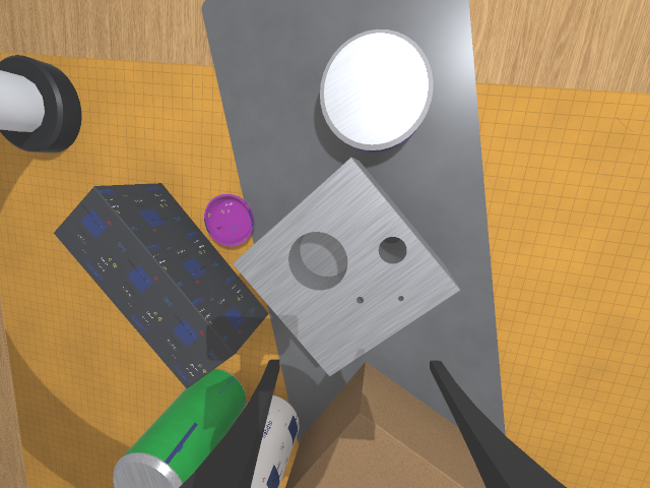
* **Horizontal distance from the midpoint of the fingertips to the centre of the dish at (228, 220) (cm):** 14.2 centimetres
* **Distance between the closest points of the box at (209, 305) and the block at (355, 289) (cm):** 4.4 centimetres
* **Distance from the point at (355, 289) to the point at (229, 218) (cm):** 15.4 centimetres
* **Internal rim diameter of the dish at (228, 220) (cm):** 4.8 centimetres
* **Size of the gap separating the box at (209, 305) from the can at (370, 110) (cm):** 16.7 centimetres
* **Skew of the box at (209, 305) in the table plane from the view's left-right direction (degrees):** 51 deg
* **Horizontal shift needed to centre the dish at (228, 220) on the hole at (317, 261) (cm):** 10.1 centimetres
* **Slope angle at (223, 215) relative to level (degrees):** 0 deg
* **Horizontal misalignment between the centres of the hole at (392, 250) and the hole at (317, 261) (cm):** 5.6 centimetres
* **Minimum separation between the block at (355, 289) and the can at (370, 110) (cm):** 0.8 centimetres
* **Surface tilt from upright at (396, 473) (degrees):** 90 deg
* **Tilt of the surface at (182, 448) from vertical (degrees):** 0 deg
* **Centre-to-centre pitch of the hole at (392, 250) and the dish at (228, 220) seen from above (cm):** 15.4 centimetres
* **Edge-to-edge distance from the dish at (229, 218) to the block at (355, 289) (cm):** 1.4 centimetres
